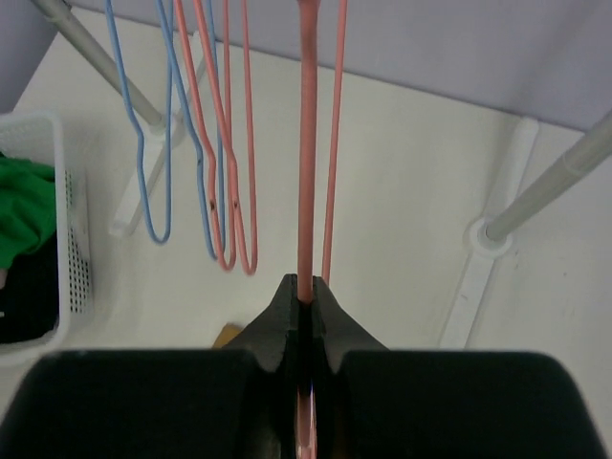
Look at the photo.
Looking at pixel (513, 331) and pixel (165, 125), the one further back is pixel (165, 125).
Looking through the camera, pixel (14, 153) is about 58.5 cm away.
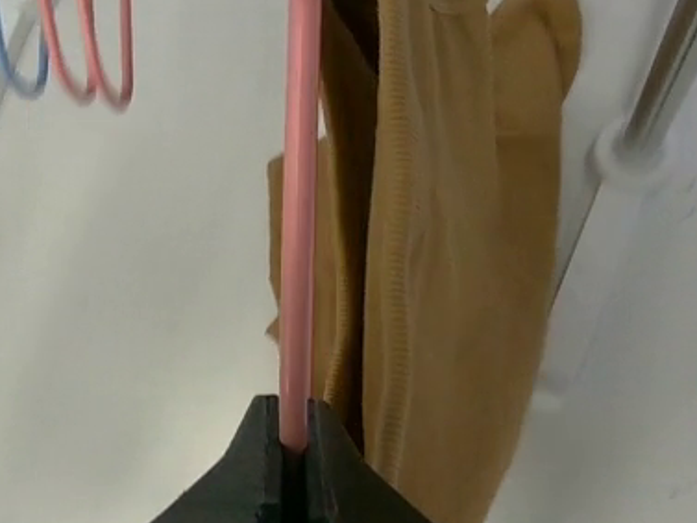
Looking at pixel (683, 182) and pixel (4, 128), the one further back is pixel (4, 128).
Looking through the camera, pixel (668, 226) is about 51.6 cm away.
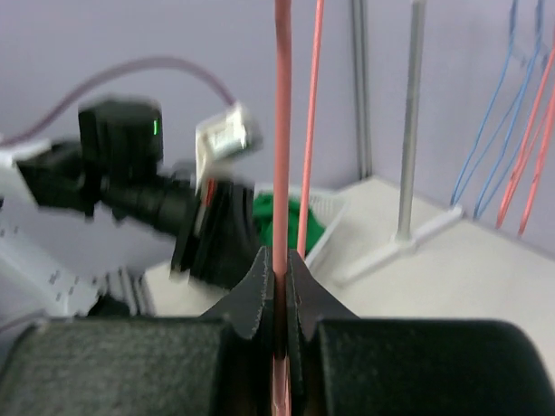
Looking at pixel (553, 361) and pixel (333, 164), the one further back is pixel (333, 164).
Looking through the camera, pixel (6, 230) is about 49.5 cm away.
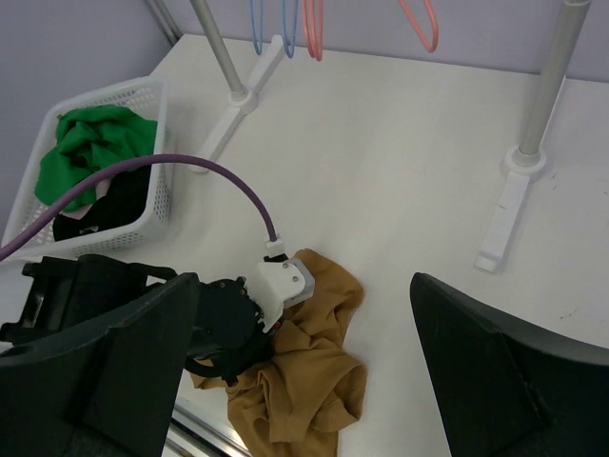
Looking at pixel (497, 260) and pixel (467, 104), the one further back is pixel (467, 104).
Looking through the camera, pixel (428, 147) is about 61.2 cm away.
